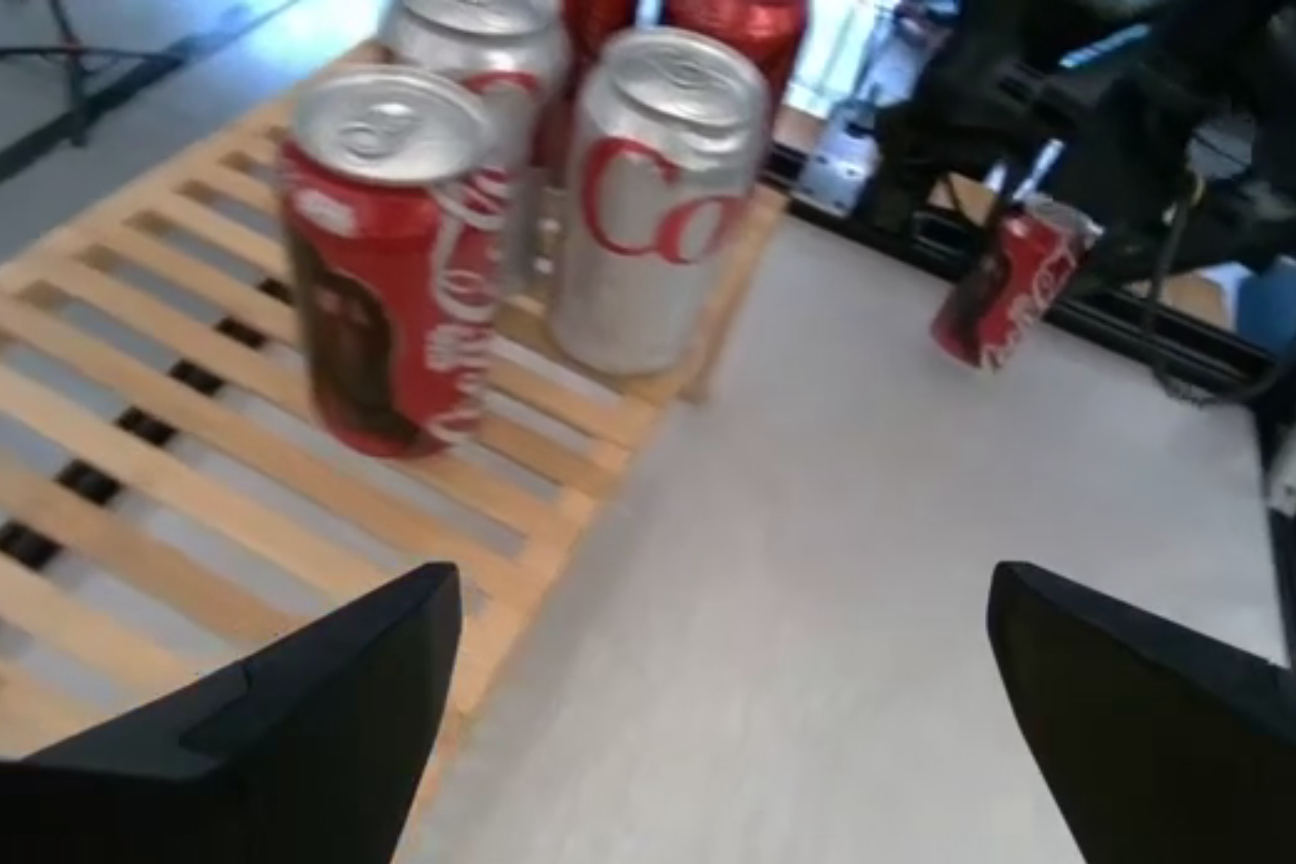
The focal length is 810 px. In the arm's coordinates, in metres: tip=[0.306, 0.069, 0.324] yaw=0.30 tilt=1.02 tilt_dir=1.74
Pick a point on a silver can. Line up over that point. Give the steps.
Silver can: at (666, 150)
Spot straight below the gripper: below the picture
Gap right in the picture ≈ 0.005 m
Gap up in the picture ≈ 0.176 m
Picture right, in the arm's axes = (cos(yaw), sin(yaw)) = (cos(0.30), sin(0.30)) = (0.955, 0.296)
Picture up, in the arm's axes = (-sin(yaw), cos(yaw)) = (-0.296, 0.955)
Move = gap right × picture right + gap up × picture up = 0.005 × (0.955, 0.296) + 0.176 × (-0.296, 0.955) = (-0.047, 0.170) m
Goal = tip + move = (0.306, 0.069) + (-0.047, 0.170) = (0.259, 0.239) m
Distance to move = √((-0.047)² + 0.170²) = 0.176 m
Already lined up (within 0.02 m)? 0.176 ≥ 0.02, so no
